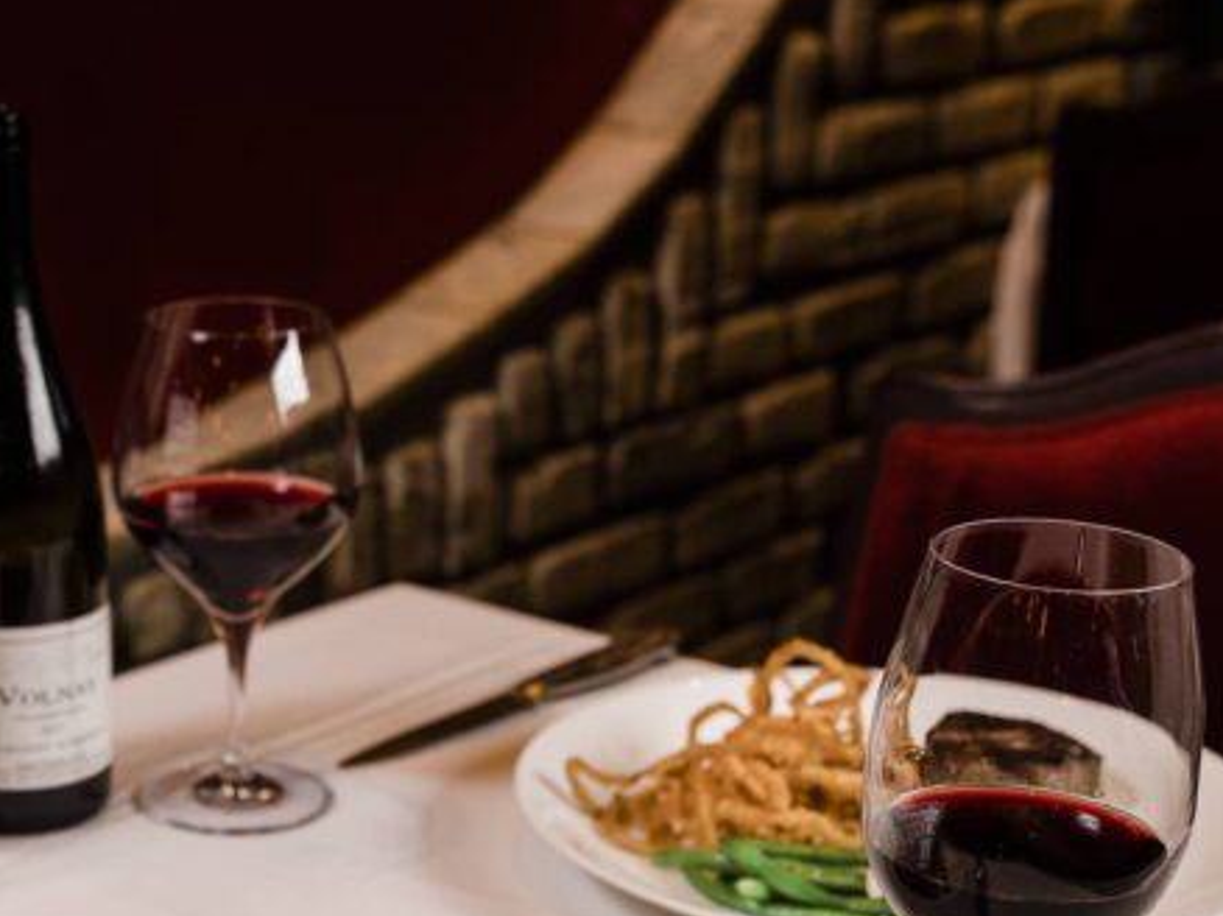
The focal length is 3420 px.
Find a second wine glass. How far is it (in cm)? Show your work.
Position in the image: (235, 512)
Edge pixels: (235, 297), (235, 830)
Size in pixels = 830 - 297 = 533 px
Physical size ≈ 20.7 cm
Depth = focal length · physical size / size in pixels = 3420 · 20.7 / 533 = 132.8 cm
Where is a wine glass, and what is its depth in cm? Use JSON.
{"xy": [1017, 833], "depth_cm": 97.3}
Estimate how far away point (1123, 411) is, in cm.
169.7
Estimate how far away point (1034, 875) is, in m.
0.97
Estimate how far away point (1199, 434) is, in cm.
166.8
